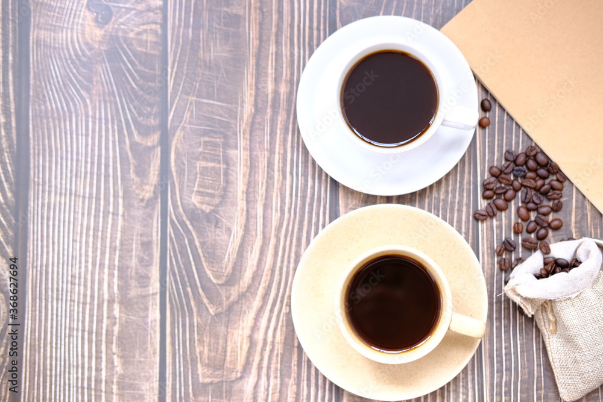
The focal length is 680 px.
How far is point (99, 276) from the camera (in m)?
0.573
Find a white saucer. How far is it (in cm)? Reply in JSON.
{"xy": [359, 157], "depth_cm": 54.2}
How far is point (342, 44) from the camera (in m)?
0.537
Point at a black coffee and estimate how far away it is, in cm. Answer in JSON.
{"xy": [393, 304], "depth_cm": 51.9}
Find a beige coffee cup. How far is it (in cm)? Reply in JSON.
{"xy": [439, 325], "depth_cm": 48.9}
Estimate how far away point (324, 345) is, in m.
0.524
